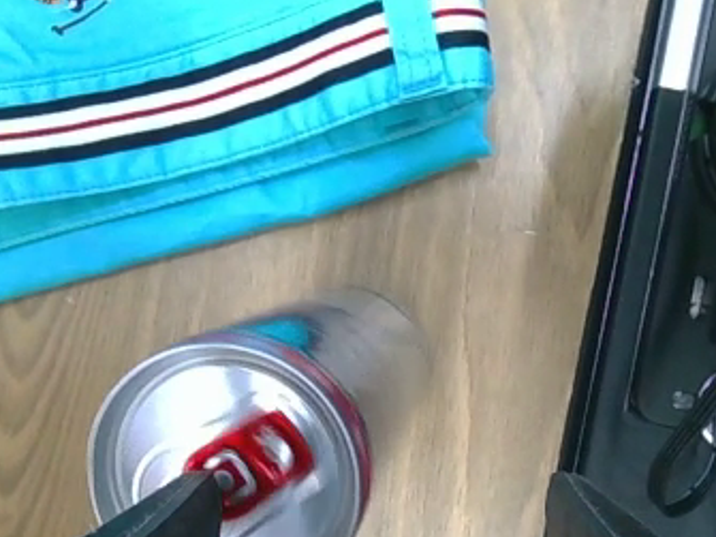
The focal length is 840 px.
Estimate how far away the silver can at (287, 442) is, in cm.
15.5
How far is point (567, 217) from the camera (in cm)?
28.4
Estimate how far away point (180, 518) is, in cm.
12.6
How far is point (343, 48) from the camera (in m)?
0.241
